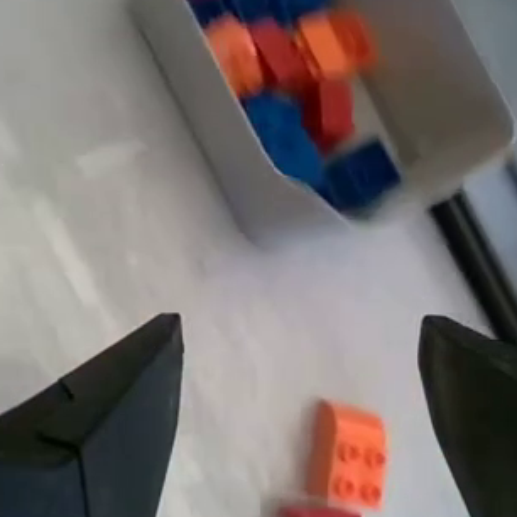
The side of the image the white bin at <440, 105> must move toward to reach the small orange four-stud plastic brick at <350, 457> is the left.
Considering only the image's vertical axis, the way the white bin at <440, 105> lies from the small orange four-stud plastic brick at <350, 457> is up.
